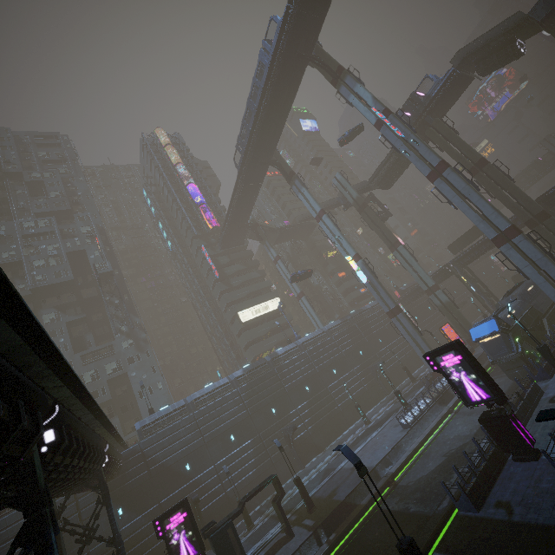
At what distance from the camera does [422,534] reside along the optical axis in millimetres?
13359

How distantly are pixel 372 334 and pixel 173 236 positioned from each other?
48621 mm

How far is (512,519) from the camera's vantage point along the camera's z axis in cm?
1082

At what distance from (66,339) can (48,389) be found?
45863mm

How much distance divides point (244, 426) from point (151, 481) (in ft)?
36.0

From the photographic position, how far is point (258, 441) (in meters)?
33.7

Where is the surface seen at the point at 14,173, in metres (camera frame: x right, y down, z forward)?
(-54.09, -21.48, 57.03)

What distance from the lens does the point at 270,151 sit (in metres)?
45.8

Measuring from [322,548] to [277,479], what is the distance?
5.06 m

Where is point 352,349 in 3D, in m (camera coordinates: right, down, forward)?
(12.49, 11.91, 46.19)

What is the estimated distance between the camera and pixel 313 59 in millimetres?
35219

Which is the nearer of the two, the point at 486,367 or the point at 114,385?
the point at 486,367

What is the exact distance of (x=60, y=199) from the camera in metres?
57.0

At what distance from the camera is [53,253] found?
1911 inches

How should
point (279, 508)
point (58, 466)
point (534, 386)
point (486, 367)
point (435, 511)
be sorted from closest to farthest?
point (58, 466) < point (435, 511) < point (534, 386) < point (279, 508) < point (486, 367)

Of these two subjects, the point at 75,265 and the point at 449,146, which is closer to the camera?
the point at 449,146

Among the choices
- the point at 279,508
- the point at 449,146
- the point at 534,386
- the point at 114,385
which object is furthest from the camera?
the point at 114,385

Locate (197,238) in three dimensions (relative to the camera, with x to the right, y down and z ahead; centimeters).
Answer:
(-1841, -906, 6369)

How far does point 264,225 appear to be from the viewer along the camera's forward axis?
62094mm

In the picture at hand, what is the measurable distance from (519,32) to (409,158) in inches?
733

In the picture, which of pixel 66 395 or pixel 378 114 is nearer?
pixel 66 395

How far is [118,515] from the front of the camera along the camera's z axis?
86.2ft

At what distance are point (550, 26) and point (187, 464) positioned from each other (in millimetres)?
64764
